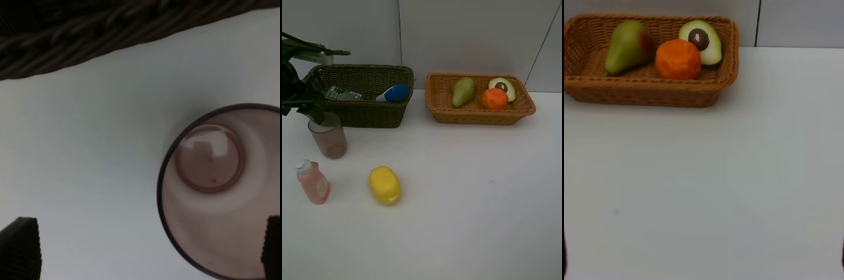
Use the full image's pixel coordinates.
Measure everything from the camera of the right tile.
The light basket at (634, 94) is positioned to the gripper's left.
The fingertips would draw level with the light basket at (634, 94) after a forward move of 42.2 cm.
